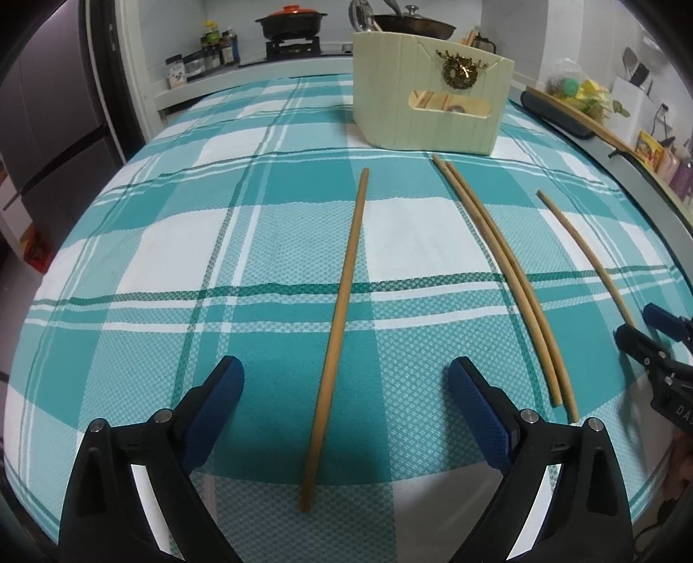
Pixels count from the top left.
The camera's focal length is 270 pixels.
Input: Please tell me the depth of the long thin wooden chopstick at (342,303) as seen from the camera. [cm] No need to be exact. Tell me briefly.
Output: 13 centimetres, roughly.
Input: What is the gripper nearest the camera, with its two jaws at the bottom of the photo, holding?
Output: It isn't holding anything; its jaws are open on either side of a wooden stick.
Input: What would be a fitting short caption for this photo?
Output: Chopsticks on a checked tablecloth
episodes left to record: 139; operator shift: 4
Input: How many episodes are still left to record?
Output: There are 139 episodes left to record.
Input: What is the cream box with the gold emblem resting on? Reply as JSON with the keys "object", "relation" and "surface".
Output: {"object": "cream box", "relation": "on", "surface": "tablecloth"}
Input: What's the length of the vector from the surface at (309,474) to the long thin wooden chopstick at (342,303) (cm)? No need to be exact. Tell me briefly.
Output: Roughly 8 centimetres in a straight line.
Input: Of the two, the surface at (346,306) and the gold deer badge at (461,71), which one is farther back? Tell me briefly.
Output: The gold deer badge at (461,71) is the more distant one.
